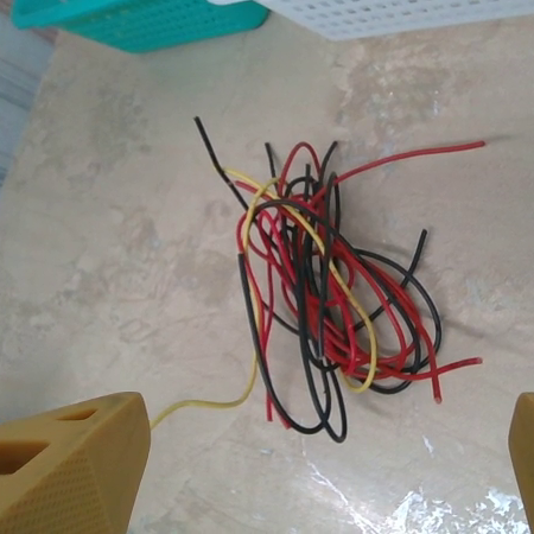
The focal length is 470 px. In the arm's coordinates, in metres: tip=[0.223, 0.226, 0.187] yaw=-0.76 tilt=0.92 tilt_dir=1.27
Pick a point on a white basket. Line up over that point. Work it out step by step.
White basket: at (341, 0)
Going straight down, the gripper lands at: (506, 406)
Error right in the image ≈ -0.053 m
Error up in the image ≈ 0.227 m
Image right, in the arm's axes = (cos(yaw), sin(yaw)) = (cos(-0.76), sin(-0.76)) = (0.725, -0.689)
Image up, in the arm's axes = (-sin(yaw), cos(yaw)) = (0.689, 0.725)
Move = error right × image right + error up × image up = -0.053 × (0.725, -0.689) + 0.227 × (0.689, 0.725) = (0.118, 0.201) m
Goal = tip + move = (0.223, 0.226) + (0.118, 0.201) = (0.341, 0.427) m
Distance to move = √(0.118² + 0.201²) = 0.233 m
Already lined up (within 0.02 m)? 0.233 ≥ 0.02, so no
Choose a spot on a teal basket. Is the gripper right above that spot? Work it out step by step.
Teal basket: at (137, 8)
Going straight down, the gripper lands at: (506, 406)
Error right in the image ≈ -0.235 m
Error up in the image ≈ 0.305 m
Image right, in the arm's axes = (cos(yaw), sin(yaw)) = (cos(-0.76), sin(-0.76)) = (0.725, -0.689)
Image up, in the arm's axes = (-sin(yaw), cos(yaw)) = (0.689, 0.725)
Move = error right × image right + error up × image up = -0.235 × (0.725, -0.689) + 0.305 × (0.689, 0.725) = (0.040, 0.383) m
Goal = tip + move = (0.223, 0.226) + (0.040, 0.383) = (0.263, 0.609) m
Distance to move = √(0.040² + 0.383²) = 0.385 m
Lined up (within 0.02 m)? 0.385 ≥ 0.02, so no
